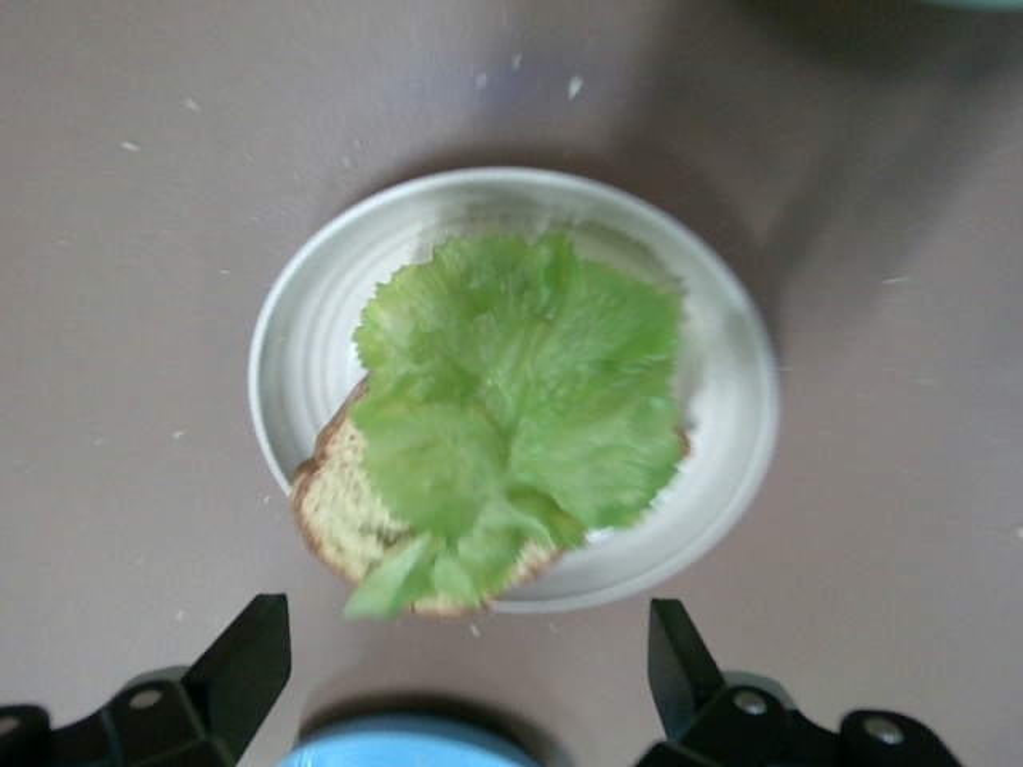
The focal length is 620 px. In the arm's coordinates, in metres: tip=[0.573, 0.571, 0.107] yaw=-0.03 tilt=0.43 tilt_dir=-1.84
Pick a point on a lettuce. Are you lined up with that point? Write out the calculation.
Lettuce: at (520, 385)
Where the gripper would land: (495, 497)
Offset right in the image ~ 0.008 m
Offset up in the image ~ 0.041 m
Image right, in the arm's axes = (cos(yaw), sin(yaw)) = (cos(-0.03), sin(-0.03)) = (1.000, -0.030)
Image up, in the arm's axes = (-sin(yaw), cos(yaw)) = (0.030, 1.000)
Move = offset right * image right + offset up * image up = 0.008 * (1.000, -0.030) + 0.041 * (0.030, 1.000) = (0.009, 0.041) m
New position = tip + move = (0.573, 0.571) + (0.009, 0.041) = (0.582, 0.612) m
Length of the move = sqrt(0.009**2 + 0.041**2) = 0.042 m
Lined up (within 0.02 m)? 0.042 >= 0.02, so no
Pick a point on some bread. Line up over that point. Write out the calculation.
Bread: at (328, 504)
Where the gripper would land: (495, 497)
Offset right in the image ~ -0.072 m
Offset up in the image ~ -0.032 m
Image right, in the arm's axes = (cos(yaw), sin(yaw)) = (cos(-0.03), sin(-0.03)) = (1.000, -0.030)
Image up, in the arm's axes = (-sin(yaw), cos(yaw)) = (0.030, 1.000)
Move = offset right * image right + offset up * image up = -0.072 * (1.000, -0.030) + (-0.032) * (0.030, 1.000) = (-0.073, -0.030) m
New position = tip + move = (0.573, 0.571) + (-0.073, -0.030) = (0.500, 0.541) m
Length of the move = sqrt((-0.073)**2 + (-0.030)**2) = 0.079 m
Lined up to begin with (within 0.02 m)? 0.079 >= 0.02, so no
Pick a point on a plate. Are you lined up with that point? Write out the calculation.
Plate: at (306, 336)
Where the gripper would land: (495, 497)
Offset right in the image ~ -0.077 m
Offset up in the image ~ 0.034 m
Image right, in the arm's axes = (cos(yaw), sin(yaw)) = (cos(-0.03), sin(-0.03)) = (1.000, -0.030)
Image up, in the arm's axes = (-sin(yaw), cos(yaw)) = (0.030, 1.000)
Move = offset right * image right + offset up * image up = -0.077 * (1.000, -0.030) + 0.034 * (0.030, 1.000) = (-0.076, 0.036) m
New position = tip + move = (0.573, 0.571) + (-0.076, 0.036) = (0.497, 0.607) m
Length of the move = sqrt((-0.076)**2 + 0.036**2) = 0.084 m
Lined up (within 0.02 m)? 0.084 >= 0.02, so no
